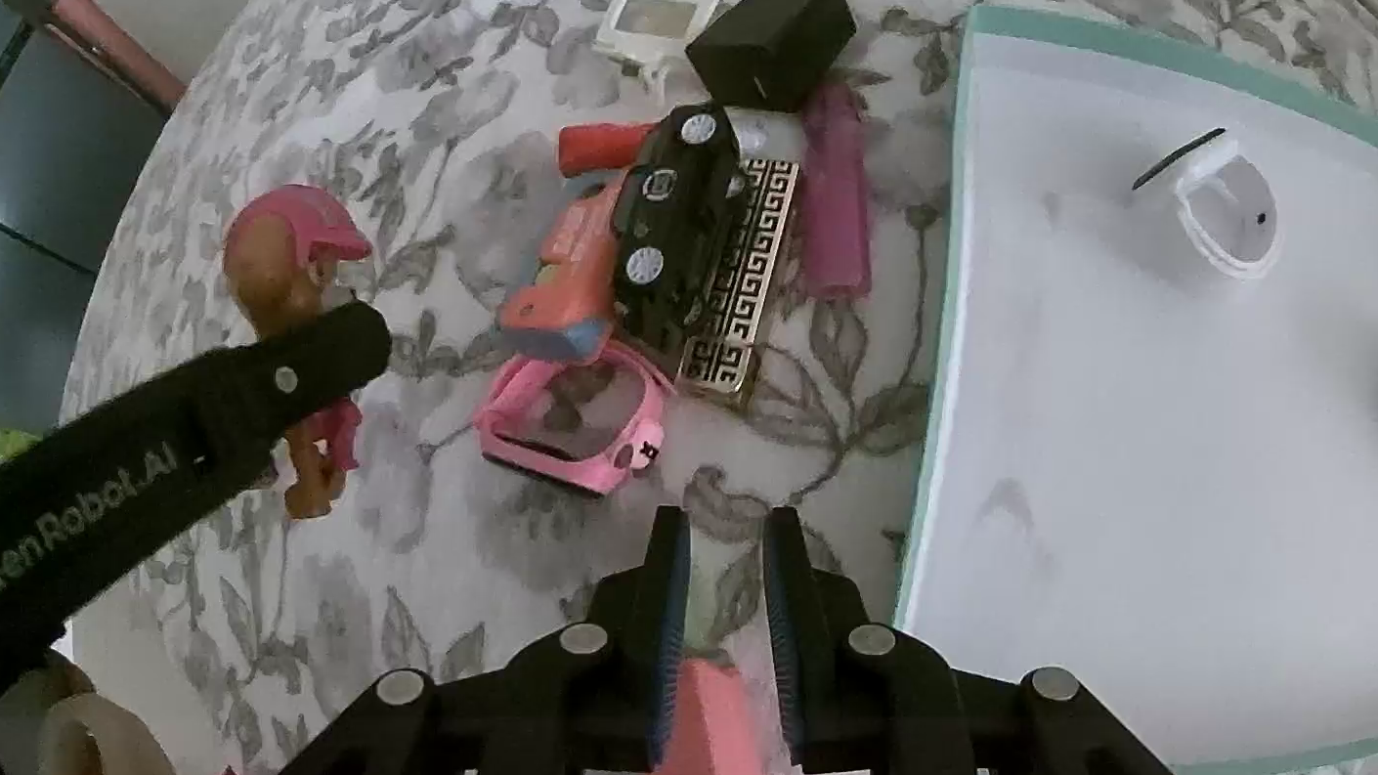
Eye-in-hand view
Question: Moving the center of a region of interest from the pink toy over to the pink tube, is the horizontal move to the right or left?
Answer: Right

Question: With y pointing up, when moving the mouse from the pink toy to the red cylinder at (601, 145), is the vertical offset positive or negative?
Answer: Positive

